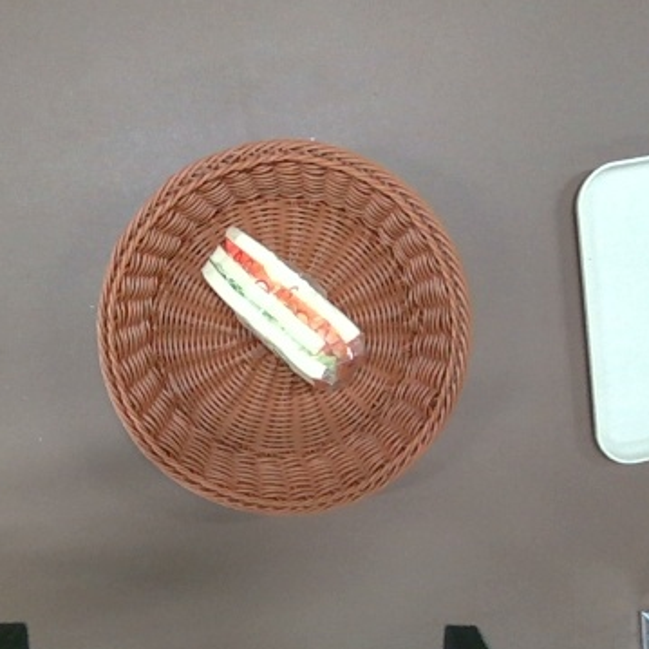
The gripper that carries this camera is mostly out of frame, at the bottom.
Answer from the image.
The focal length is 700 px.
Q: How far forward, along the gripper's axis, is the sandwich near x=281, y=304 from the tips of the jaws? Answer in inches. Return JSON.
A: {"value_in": 14.1}
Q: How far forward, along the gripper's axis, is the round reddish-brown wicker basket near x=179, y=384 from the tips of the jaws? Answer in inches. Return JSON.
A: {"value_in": 17.3}
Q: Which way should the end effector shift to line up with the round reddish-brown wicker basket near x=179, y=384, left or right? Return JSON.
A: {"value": "left"}
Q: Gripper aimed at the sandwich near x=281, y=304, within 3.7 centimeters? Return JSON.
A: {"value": false}
